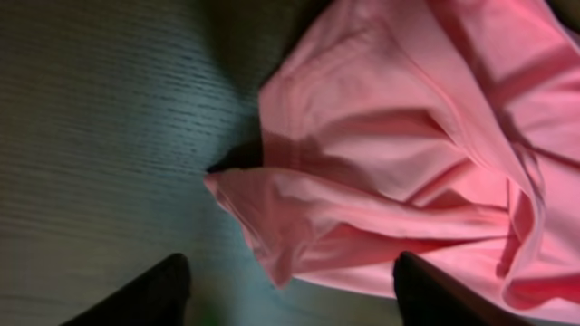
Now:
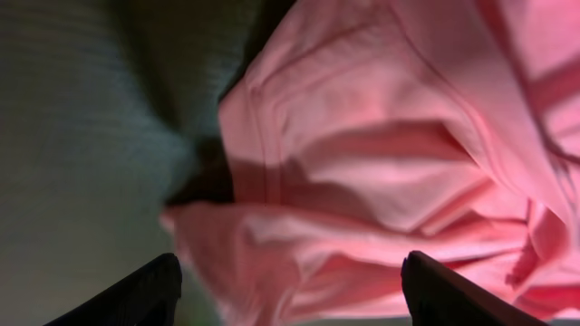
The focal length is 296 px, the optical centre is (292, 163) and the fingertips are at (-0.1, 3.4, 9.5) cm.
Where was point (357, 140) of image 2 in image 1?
[360, 121]
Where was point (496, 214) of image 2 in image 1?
[478, 198]
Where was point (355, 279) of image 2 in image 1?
[358, 245]
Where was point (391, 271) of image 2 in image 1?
[388, 239]
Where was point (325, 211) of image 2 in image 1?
[335, 180]
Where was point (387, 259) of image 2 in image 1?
[385, 228]
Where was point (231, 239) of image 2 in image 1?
[263, 190]
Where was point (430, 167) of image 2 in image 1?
[418, 147]
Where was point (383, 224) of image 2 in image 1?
[382, 193]
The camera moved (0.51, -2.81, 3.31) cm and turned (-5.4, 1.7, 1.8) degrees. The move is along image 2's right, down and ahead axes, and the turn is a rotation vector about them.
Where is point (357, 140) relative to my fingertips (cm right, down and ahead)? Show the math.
In image 1: (360, 121)
Lens distortion: small
Corrected for the turn = (360, 121) rotated by (5.4, -1.7, -1.8) degrees = (350, 90)
Parallax in y = 90 - 140 = -50 px
Pixels from centre = 90 - 163 = -73 px
Depth = (focal length * move down - pixels from centre * move ahead) / parallax = (296 * (-2.81) - (-73) * 3.31) / (-50) = (-831.76 - (-241.63)) / (-50) = -590.13 / (-50) = 11.8 cm
Right of the camera = (x - centre x) * depth / focal length = (357 - 292) * 11.8 / 296 = 2.6 cm
Down from the camera = (y - centre y) * depth / focal length = (140 - 163) * 11.8 / 296 = -0.9 cm
From the fingertips = (right, down, depth) - fingertips = (2.6, -0.9, 11.8) - (-0.1, 3.4, 9.5) = (2.7, -4.3, 2.3) cm
Would closing now pinch that exact spot? no
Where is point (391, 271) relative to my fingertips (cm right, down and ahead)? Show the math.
In image 1: (388, 239)
Lens distortion: small
Corrected for the turn = (388, 239) rotated by (5.4, -1.7, -1.8) degrees = (379, 207)
Parallax in y = 207 - 271 = -64 px
Pixels from centre = 207 - 163 = 44 px
Depth = (focal length * move down - pixels from centre * move ahead) / parallax = (296 * (-2.81) - 44 * 3.31) / (-64) = (-831.76 - 145.64) / (-64) = -977.4 / (-64) = 15.3 cm
Right of the camera = (x - centre x) * depth / focal length = (391 - 292) * 15.3 / 296 = 5.1 cm
Down from the camera = (y - centre y) * depth / focal length = (271 - 163) * 15.3 / 296 = 5.6 cm
From the fingertips = (right, down, depth) - fingertips = (5.1, 5.6, 15.3) - (-0.1, 3.4, 9.5) = (5.2, 2.2, 5.8) cm
Would closing now pinch that exact spot? no
